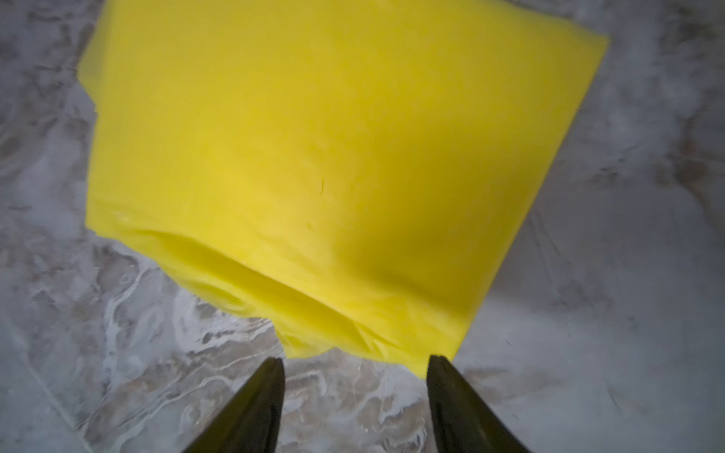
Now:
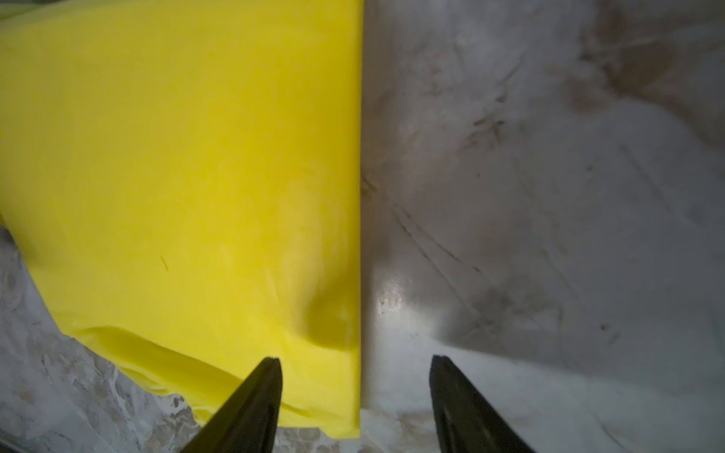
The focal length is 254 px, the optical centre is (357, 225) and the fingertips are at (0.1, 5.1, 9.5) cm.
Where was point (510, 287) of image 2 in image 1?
[585, 280]
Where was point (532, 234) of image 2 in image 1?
[610, 249]
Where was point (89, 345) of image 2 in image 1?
[138, 249]
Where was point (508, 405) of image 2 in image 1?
[555, 367]
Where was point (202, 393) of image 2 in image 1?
[305, 320]
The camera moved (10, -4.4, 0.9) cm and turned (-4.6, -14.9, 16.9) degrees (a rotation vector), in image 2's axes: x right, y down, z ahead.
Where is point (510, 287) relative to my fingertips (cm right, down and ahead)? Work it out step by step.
In image 1: (585, 280)
Lens distortion: small
With the camera's turn undone = (585, 280) rotated by (4.6, 14.9, -16.9) degrees = (750, 170)
Disparity in x = 750 − 510 = 240 px
Pixels from centre = 750 − 357 = 393 px
Depth = (focal length × move right − pixels from centre × move ahead) ÷ disparity = (254 × 10 − 393 × 0.9) ÷ 240 = (2540 − 353.7) ÷ 240 = 2186.3 ÷ 240 = 9.1 cm
Right of the camera = (x − centre x) × depth ÷ focal length = (510 − 357) × 9.1 ÷ 254 = 5.5 cm
Down from the camera = (y − centre y) × depth ÷ focal length = (287 − 225) × 9.1 ÷ 254 = 2.2 cm
Offset = (right, down, depth) − fingertips = (5.5, 2.2, 9.1) − (0.1, 5.1, 9.5) = (5.4, -2.9, -0.4) cm
If I closed now, would that point be between the fingertips? no
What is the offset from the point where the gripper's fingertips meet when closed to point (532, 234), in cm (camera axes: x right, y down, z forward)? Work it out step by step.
In image 1: (610, 249)
Lens distortion: small
With the camera's turn undone = (610, 249) rotated by (4.6, 14.9, -16.9) degrees = (787, 116)
Disparity in x = 787 − 532 = 255 px
Pixels from centre = 787 − 357 = 430 px
Depth = (focal length × move right − pixels from centre × move ahead) ÷ disparity = (254 × 10 − 430 × 0.9) ÷ 255 = (2540 − 387) ÷ 255 = 2153 ÷ 255 = 8.4 cm
Right of the camera = (x − centre x) × depth ÷ focal length = (532 − 357) × 8.4 ÷ 254 = 5.8 cm
Down from the camera = (y − centre y) × depth ÷ focal length = (234 − 225) × 8.4 ÷ 254 = 0.3 cm
Offset = (right, down, depth) − fingertips = (5.8, 0.3, 8.4) − (0.1, 5.1, 9.5) = (5.7, -4.8, -1.1) cm
If I closed now, would that point be between the fingertips? no
